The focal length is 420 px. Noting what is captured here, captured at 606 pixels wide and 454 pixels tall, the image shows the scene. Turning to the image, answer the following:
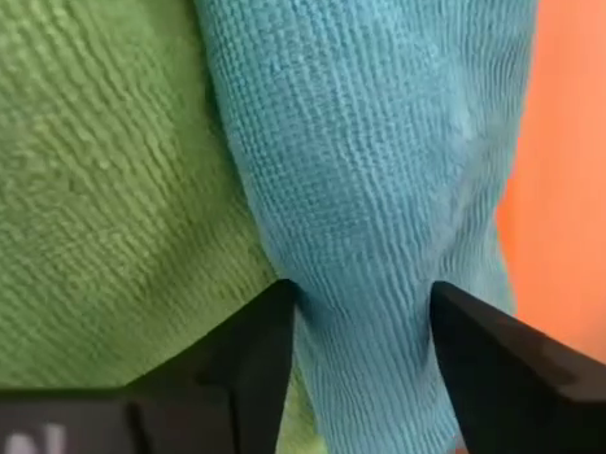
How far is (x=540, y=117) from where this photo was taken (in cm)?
14.0

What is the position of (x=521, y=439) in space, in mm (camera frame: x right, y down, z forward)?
(33, 33, 62)

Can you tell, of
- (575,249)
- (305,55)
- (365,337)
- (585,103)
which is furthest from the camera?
(575,249)

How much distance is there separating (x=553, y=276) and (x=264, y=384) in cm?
15.2

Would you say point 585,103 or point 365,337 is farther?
point 585,103

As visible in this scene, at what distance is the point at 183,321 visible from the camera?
10.6cm

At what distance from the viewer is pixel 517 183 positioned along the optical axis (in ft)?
0.488

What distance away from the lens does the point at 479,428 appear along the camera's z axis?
0.077 meters

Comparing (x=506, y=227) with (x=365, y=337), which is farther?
(x=506, y=227)

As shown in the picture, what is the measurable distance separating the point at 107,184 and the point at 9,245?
0.020 metres

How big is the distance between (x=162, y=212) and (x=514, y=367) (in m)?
0.073

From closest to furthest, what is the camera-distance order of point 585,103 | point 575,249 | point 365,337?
point 365,337 < point 585,103 < point 575,249

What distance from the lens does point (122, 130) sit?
3.21 inches

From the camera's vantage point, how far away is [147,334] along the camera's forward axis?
10.2 cm

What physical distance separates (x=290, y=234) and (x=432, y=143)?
0.037 metres

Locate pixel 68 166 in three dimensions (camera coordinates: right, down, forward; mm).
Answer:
(-43, -11, 79)

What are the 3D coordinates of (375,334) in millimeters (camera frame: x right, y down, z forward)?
(17, 25, 98)

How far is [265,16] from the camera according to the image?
0.076m

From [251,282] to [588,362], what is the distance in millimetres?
78

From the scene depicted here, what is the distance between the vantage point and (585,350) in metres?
0.203

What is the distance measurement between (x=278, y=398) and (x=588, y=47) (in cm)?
14.7

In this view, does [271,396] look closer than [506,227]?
Yes

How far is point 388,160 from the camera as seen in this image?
86 millimetres
